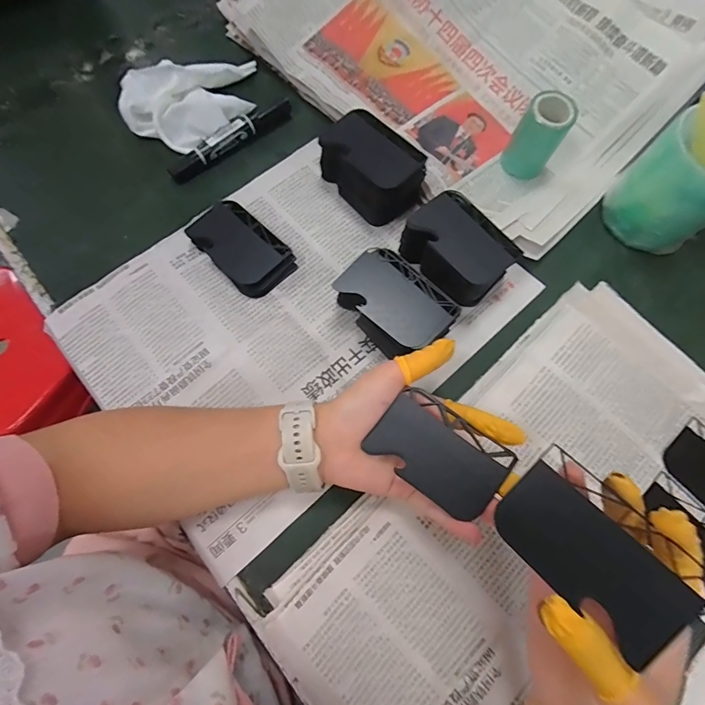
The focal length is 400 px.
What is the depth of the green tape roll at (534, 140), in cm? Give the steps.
Opposite edges: (563, 93), (516, 178)
True size ≈ 9.1 cm
Size in pixels = √((563 − 516)² + (178 − 93)²) = 97 px
Distance from the camera = focal length × true size ÷ size in pixels = 400 × 9.1 ÷ 97 = 37.5 cm
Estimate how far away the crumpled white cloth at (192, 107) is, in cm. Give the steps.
Opposite edges: (117, 105), (256, 106)
True size ≈ 14.2 cm
Size in pixels = √((256 − 117)² + (106 − 105)²) = 139 px
Distance from the camera = focal length × true size ÷ size in pixels = 400 × 14.2 ÷ 139 = 40.9 cm
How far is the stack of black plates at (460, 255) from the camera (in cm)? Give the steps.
Opposite edges: (416, 210), (495, 285)
True size ≈ 9.4 cm
Size in pixels = √((495 − 416)² + (285 − 210)²) = 109 px
Distance from the camera = focal length × true size ÷ size in pixels = 400 × 9.4 ÷ 109 = 34.5 cm
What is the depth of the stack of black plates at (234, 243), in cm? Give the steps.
Opposite edges: (207, 210), (278, 284)
True size ≈ 9.2 cm
Size in pixels = √((278 − 207)² + (284 − 210)²) = 103 px
Distance from the camera = focal length × true size ÷ size in pixels = 400 × 9.2 ÷ 103 = 35.7 cm
